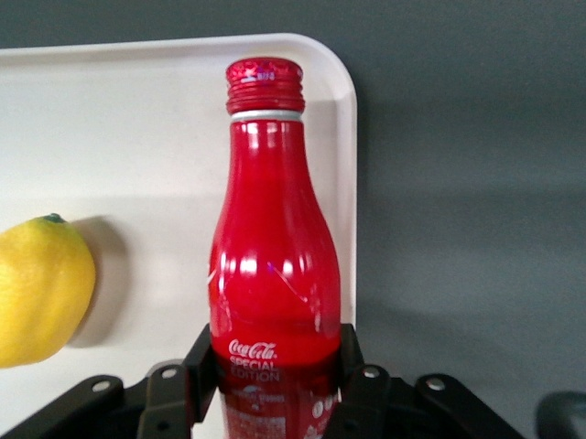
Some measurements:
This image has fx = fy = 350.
<question>Which of these is closer to the viewer: the tray near (138, 120) or the bottle near (273, 265)? Reply in plain English.</question>
<answer>The bottle is the nearer one.</answer>
